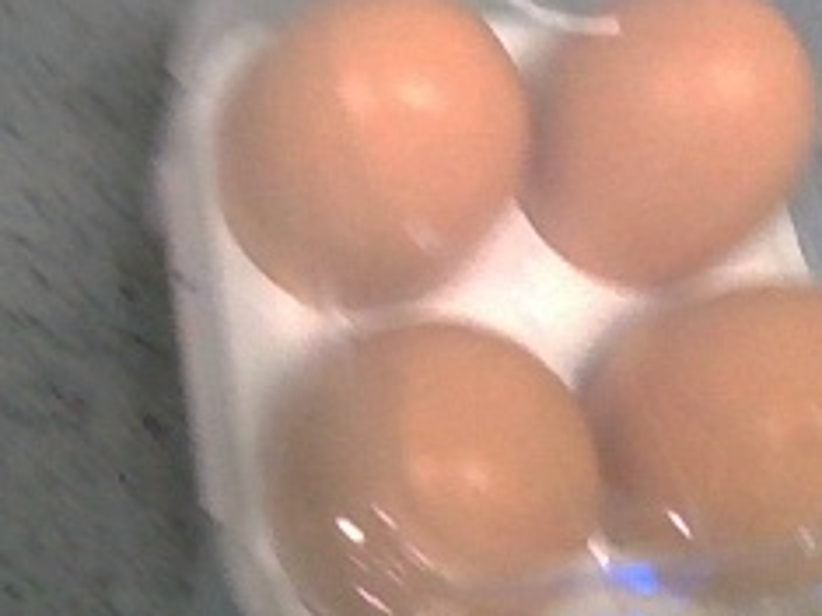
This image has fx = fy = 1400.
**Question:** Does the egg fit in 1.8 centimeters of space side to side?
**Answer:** No.

